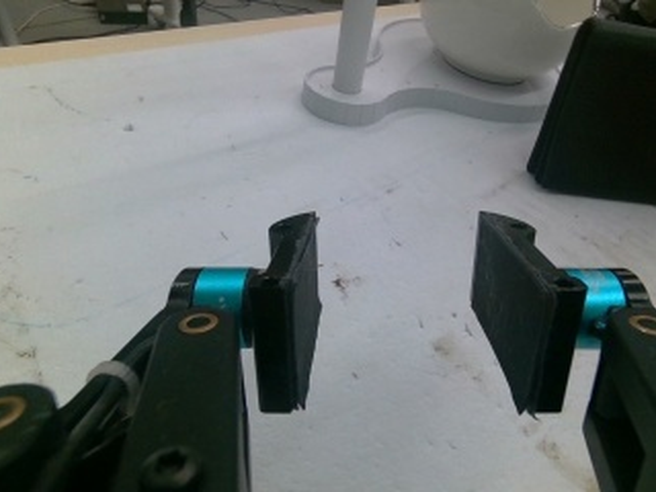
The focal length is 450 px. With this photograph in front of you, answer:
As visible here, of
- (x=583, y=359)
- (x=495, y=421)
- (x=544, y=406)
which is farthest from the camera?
(x=583, y=359)

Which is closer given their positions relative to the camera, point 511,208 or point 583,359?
point 583,359

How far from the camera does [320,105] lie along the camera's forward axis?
0.288 m

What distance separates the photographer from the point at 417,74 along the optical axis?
1.094ft

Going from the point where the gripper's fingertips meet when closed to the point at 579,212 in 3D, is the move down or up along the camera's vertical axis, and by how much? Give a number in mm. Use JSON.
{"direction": "up", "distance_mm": 28}

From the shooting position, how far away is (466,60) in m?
0.328

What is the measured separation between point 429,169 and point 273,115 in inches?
4.12

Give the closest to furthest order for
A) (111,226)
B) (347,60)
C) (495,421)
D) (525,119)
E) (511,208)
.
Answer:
(495,421) → (111,226) → (511,208) → (347,60) → (525,119)

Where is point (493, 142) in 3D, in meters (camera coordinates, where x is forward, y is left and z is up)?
(0.302, -0.115, 0.072)

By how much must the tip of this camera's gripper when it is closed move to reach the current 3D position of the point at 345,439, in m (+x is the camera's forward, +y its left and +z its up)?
(0.036, 0.012, -0.057)

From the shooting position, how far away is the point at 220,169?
0.793ft

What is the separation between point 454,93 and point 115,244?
0.246m

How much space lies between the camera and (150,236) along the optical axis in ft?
0.660

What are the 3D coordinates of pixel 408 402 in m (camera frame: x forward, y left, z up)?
(0.160, -0.030, -0.057)

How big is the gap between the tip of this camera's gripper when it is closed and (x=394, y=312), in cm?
7.9

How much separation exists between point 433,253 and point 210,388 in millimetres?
173

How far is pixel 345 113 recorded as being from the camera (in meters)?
0.287

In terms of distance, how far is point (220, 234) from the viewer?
208 millimetres

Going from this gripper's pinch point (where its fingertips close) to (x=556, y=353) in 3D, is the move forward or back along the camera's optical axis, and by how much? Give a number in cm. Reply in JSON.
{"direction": "back", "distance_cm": 4.1}

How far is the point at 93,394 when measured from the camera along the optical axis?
64 millimetres

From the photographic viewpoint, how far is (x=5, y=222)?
7.77 inches

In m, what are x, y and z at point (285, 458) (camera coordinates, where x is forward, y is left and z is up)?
(0.142, 0.013, -0.067)

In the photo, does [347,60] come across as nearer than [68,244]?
No

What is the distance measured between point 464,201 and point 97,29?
1935 mm

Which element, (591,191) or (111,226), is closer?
(111,226)

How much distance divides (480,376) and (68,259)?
17.2cm

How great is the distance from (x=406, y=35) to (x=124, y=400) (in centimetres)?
39.7
